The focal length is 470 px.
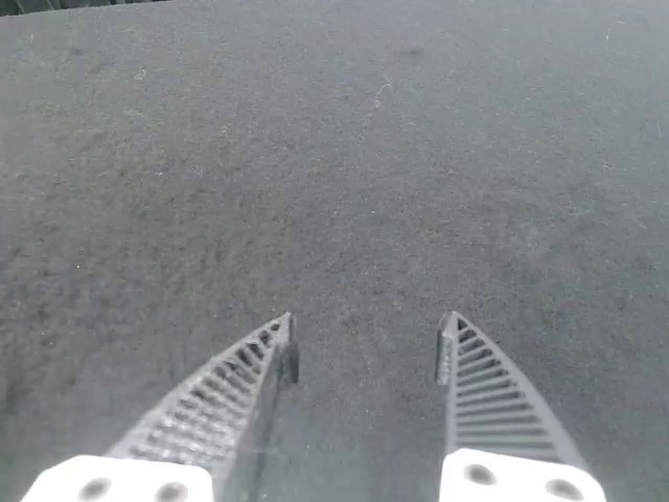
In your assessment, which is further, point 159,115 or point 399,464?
point 159,115

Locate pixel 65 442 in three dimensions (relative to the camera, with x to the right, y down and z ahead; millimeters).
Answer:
(-103, 77, 186)

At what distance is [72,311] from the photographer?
0.707 ft

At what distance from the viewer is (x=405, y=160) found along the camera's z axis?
0.261 metres

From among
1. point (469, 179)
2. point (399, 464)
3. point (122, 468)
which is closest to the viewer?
point (122, 468)

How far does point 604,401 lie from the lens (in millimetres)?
191

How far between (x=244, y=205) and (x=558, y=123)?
186mm

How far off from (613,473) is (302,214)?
17.1 centimetres

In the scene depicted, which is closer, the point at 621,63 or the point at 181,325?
the point at 181,325

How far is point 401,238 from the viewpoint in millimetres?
233

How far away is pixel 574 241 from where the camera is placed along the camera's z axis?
0.231 meters

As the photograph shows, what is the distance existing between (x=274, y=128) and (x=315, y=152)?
31 millimetres

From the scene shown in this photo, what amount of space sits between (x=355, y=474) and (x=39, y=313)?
157 millimetres

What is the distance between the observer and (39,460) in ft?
0.596

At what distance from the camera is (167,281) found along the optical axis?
0.731ft

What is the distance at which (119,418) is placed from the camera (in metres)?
0.190

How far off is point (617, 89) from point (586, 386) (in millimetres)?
193

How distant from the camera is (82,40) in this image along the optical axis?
12.83 inches

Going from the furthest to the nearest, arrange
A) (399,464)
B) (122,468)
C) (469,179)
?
(469,179), (399,464), (122,468)

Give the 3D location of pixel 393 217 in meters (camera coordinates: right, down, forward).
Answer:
(0.034, -0.016, 0.240)

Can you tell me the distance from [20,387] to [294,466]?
11.9 cm

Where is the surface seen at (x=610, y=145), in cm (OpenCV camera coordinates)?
(15.8, -5.7, 26.4)
